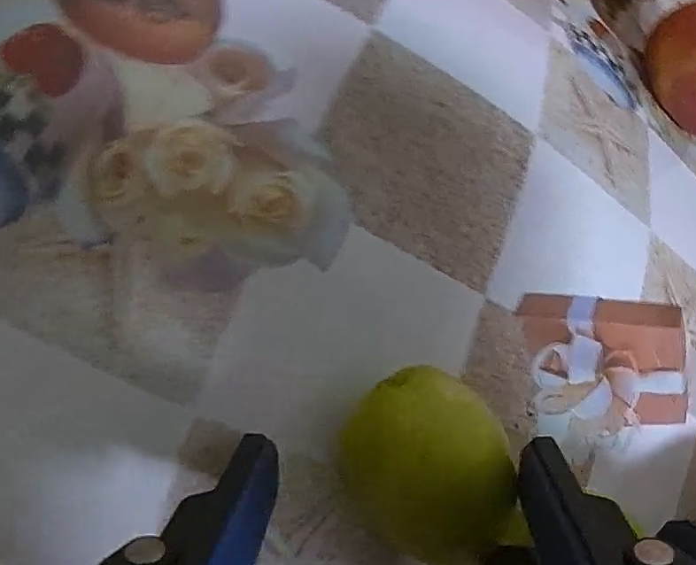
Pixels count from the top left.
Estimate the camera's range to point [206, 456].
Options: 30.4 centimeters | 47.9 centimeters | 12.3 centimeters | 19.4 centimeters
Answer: 12.3 centimeters
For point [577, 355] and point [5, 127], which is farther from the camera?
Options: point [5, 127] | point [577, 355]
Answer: point [577, 355]
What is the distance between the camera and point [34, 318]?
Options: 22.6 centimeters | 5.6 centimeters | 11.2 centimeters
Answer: 11.2 centimeters
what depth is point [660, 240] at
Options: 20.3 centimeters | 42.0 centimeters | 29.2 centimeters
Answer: 20.3 centimeters
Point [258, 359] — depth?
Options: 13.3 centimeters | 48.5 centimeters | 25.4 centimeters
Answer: 13.3 centimeters
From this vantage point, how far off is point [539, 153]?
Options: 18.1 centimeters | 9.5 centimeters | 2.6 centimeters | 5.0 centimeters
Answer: 18.1 centimeters
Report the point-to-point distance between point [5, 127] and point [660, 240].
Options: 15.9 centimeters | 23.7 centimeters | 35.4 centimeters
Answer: 23.7 centimeters
